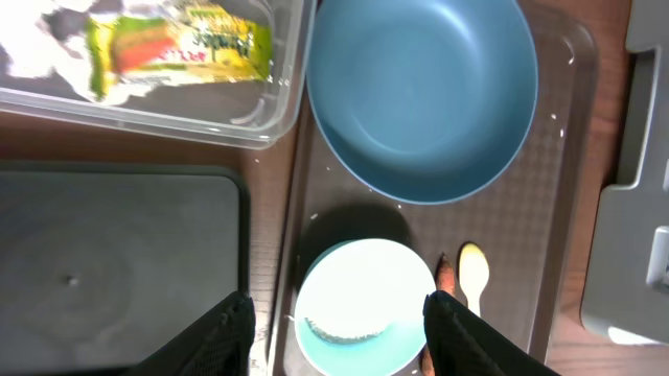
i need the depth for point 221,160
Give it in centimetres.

28.0 cm

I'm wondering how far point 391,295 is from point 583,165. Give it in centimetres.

25.4 cm

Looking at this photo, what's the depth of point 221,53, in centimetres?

25.4 cm

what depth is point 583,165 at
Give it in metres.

0.364 m

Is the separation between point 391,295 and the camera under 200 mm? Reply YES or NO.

NO

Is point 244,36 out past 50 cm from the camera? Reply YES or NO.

NO

